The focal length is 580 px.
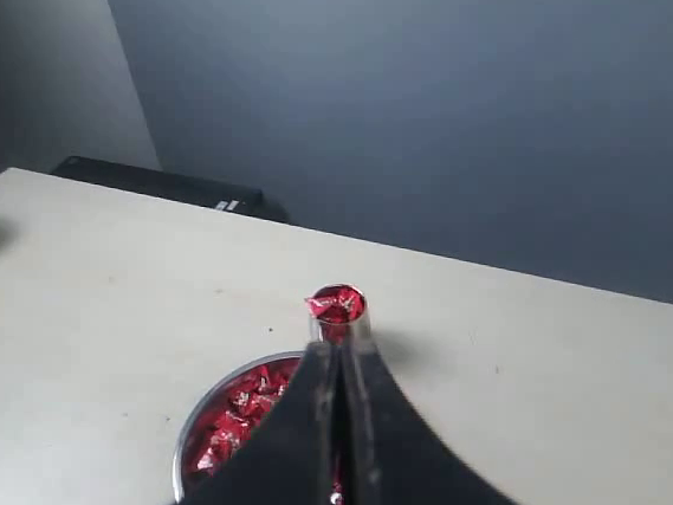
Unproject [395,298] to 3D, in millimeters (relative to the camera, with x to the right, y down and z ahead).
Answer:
(79, 62, 784)

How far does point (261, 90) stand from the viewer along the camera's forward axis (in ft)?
4.05

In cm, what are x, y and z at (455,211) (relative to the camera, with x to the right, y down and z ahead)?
(24.3, -8.4, 117.8)

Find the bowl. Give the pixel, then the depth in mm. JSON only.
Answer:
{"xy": [195, 419], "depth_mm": 623}

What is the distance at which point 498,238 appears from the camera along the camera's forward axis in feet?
3.84

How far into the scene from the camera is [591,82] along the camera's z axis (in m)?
0.91

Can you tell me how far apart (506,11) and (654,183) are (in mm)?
375

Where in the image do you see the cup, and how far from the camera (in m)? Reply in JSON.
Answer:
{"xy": [337, 311], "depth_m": 0.656}

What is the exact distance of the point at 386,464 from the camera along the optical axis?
74 millimetres

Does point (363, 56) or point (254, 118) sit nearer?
point (363, 56)

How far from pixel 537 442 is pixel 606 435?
0.235 ft

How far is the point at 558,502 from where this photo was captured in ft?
1.87

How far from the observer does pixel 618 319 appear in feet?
2.40

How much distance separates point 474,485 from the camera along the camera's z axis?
0.07 m

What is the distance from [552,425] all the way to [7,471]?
57.8 cm

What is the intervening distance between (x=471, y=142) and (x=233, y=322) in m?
0.57

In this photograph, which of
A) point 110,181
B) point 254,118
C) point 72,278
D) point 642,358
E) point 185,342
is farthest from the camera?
point 110,181

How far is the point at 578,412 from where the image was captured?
0.64 m

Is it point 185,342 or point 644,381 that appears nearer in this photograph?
point 644,381
